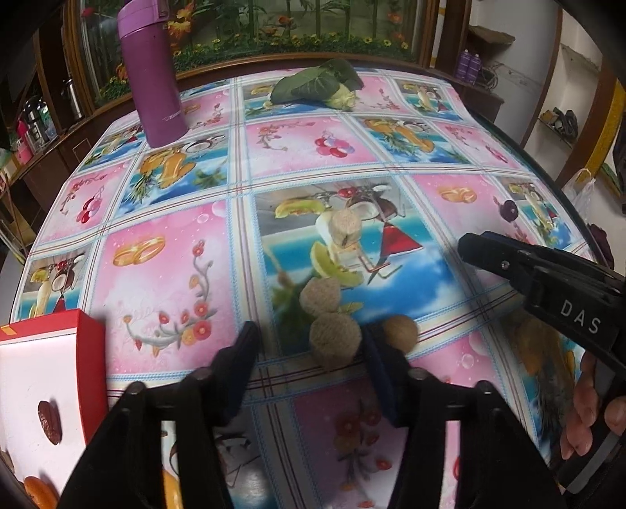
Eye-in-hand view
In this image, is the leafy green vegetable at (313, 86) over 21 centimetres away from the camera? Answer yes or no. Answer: Yes
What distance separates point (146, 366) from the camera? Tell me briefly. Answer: Roughly 11.0 centimetres from the viewpoint.
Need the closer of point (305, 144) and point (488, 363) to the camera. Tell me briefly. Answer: Going with point (488, 363).
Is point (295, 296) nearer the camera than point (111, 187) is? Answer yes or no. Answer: Yes
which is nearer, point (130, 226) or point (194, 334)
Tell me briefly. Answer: Point (194, 334), by the look of it.
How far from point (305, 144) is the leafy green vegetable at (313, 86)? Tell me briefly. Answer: Around 13.5 centimetres, point to point.
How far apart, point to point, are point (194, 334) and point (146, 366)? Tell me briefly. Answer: About 3.9 centimetres, straight-line.
